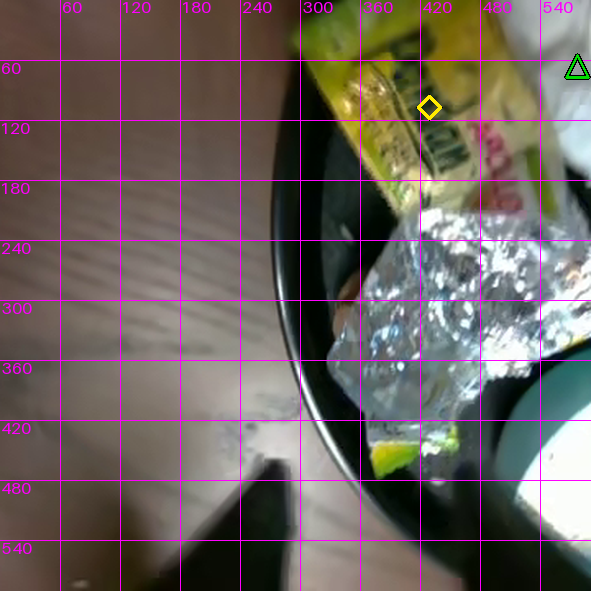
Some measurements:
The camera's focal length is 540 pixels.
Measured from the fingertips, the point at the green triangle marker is 5.2 inches away.
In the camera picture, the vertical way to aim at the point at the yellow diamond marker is up.
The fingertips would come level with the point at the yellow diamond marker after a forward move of 3.6 inches.
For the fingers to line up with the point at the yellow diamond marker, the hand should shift 0.6 inches right.
